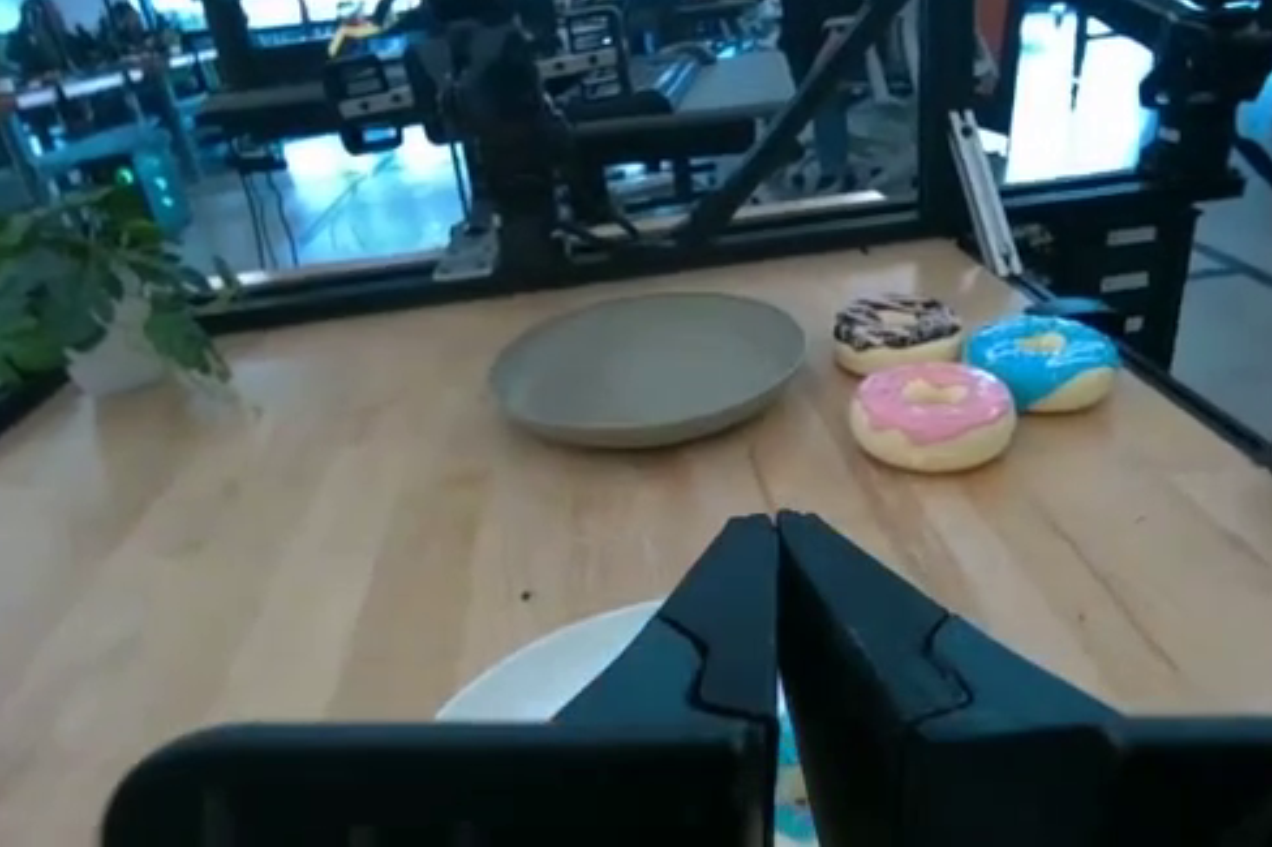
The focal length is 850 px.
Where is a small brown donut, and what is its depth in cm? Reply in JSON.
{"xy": [897, 327], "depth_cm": 52.4}
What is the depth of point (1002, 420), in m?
0.423
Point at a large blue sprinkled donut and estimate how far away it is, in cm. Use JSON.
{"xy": [1054, 360], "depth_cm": 46.0}
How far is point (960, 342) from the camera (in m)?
0.510
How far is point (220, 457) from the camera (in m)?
0.520
